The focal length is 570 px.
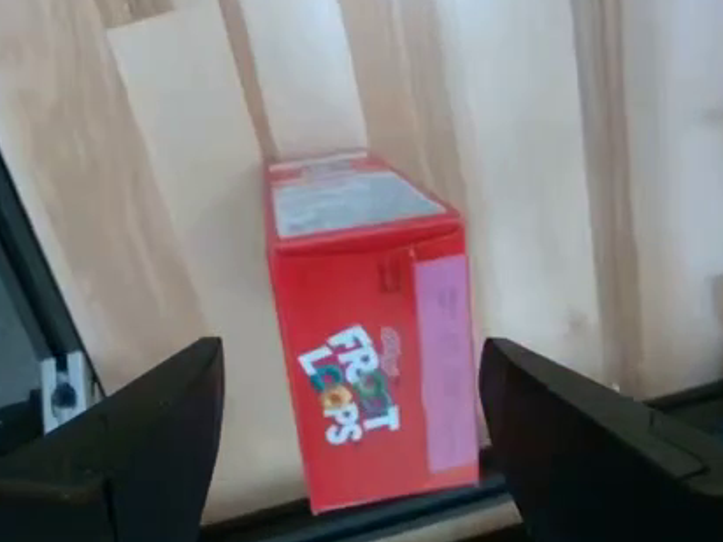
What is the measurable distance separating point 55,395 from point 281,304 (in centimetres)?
16.8

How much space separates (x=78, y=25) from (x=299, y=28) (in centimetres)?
8.1

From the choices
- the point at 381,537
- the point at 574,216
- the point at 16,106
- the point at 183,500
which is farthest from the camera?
the point at 381,537

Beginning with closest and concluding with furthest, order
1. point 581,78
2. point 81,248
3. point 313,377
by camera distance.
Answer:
point 313,377 → point 81,248 → point 581,78

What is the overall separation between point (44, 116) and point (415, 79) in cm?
14.4

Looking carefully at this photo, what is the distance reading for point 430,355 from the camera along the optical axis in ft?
0.420

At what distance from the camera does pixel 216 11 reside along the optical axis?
20.4 cm

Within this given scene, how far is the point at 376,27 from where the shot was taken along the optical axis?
21.9 centimetres

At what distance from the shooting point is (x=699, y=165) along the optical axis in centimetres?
27.0

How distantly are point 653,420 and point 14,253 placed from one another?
22.9 cm

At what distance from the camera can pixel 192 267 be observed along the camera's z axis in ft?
0.769

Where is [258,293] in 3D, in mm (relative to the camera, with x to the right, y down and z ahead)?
(-45, 10, 245)

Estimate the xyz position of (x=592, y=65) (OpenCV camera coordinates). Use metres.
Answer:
(0.094, -0.085, 0.243)

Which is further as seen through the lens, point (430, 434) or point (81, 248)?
point (81, 248)

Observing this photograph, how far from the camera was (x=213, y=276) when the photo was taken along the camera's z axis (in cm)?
23.7

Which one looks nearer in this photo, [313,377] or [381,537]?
[313,377]

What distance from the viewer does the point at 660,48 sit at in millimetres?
247

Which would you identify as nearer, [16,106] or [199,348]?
[199,348]

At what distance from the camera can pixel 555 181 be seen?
25.7 cm

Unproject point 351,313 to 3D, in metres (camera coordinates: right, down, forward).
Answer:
(-0.003, 0.009, 0.122)

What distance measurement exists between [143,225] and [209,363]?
0.151 metres

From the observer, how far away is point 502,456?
0.330ft

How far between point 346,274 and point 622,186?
0.192m
